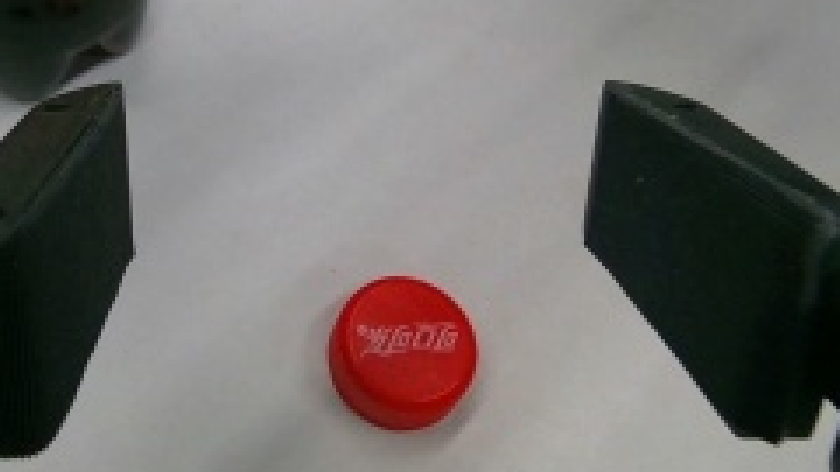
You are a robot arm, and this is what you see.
How far should the jaws open to grab the bottle cap? Roughly is fine. Say it as you would aloud.
Answer: three centimetres
Could you estimate how far the bottle cap is from the camera? Roughly is fine. Say it as you would aloud.
Answer: sixteen centimetres
